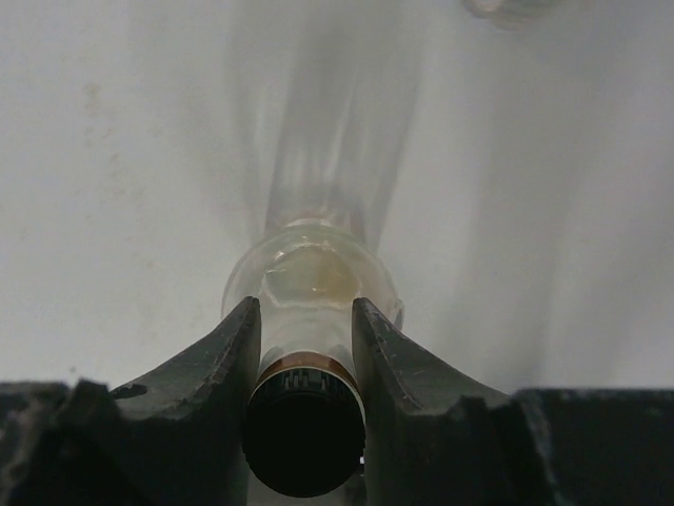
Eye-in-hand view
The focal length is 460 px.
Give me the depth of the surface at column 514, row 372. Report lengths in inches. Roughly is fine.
Roughly 15 in from the viewpoint.
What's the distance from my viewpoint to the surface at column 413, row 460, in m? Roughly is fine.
Looks like 0.06 m.
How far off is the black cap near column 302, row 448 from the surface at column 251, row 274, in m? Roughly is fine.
They're about 0.25 m apart.
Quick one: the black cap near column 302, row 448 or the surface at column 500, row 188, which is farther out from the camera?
the surface at column 500, row 188
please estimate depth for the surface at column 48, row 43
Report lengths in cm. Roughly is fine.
Roughly 32 cm.
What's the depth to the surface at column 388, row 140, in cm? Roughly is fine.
Somewhere near 35 cm.
